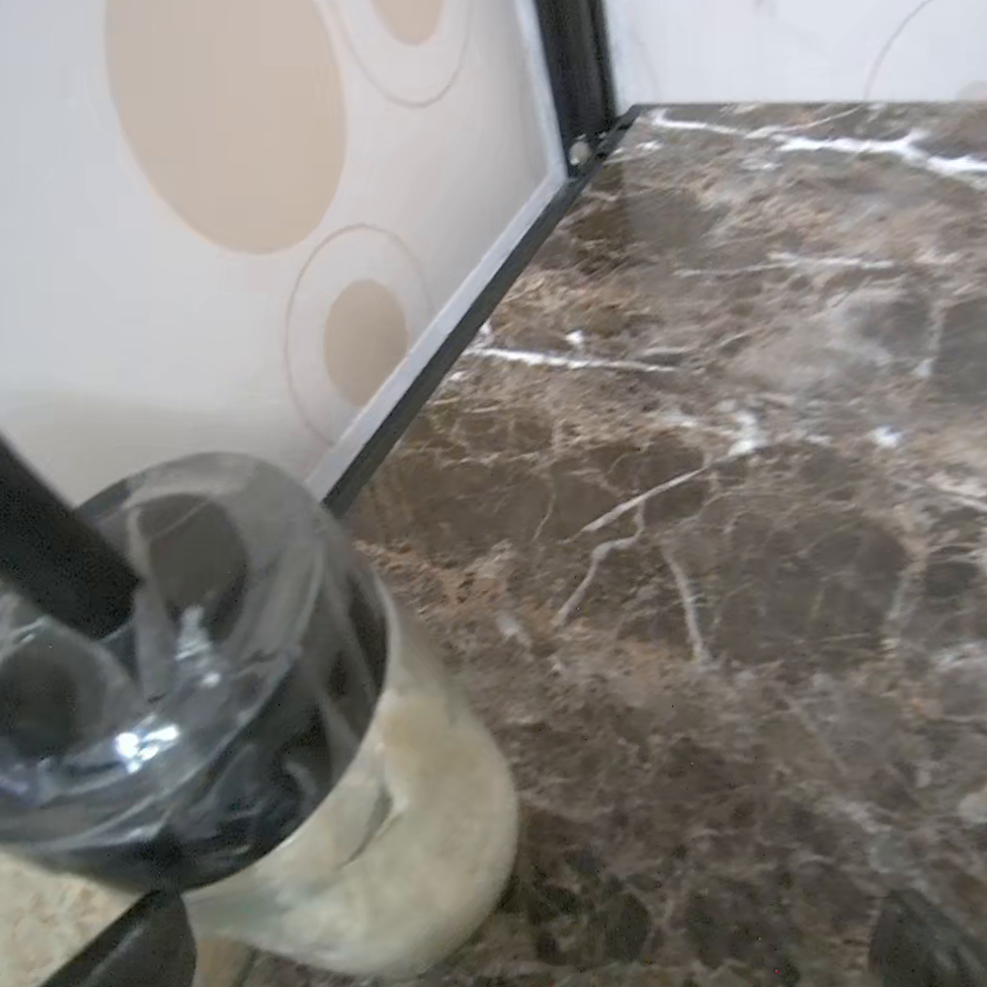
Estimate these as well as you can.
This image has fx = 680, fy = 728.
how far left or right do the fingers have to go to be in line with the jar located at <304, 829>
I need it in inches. 1.3in left
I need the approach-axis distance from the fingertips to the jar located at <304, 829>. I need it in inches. ~0.4in
